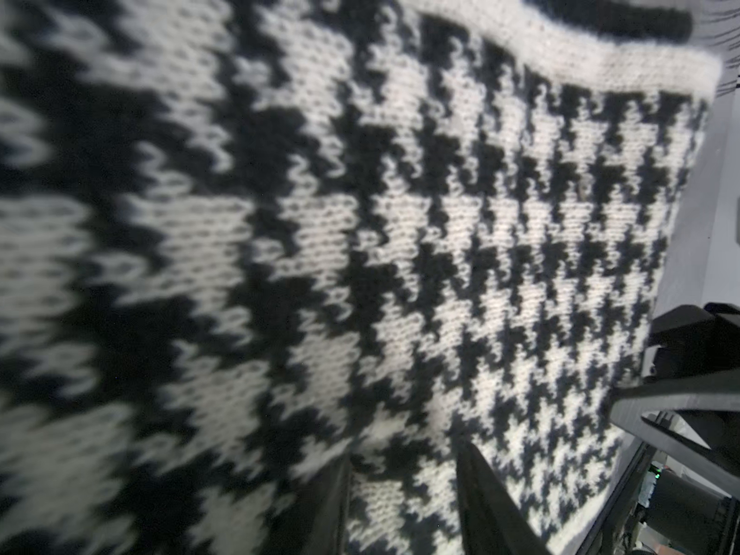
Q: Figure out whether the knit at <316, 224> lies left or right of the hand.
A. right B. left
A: B
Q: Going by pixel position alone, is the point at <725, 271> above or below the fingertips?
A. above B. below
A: A
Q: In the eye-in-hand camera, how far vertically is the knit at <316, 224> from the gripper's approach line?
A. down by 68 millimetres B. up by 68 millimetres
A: B
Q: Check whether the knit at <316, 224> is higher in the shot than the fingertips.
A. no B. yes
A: B
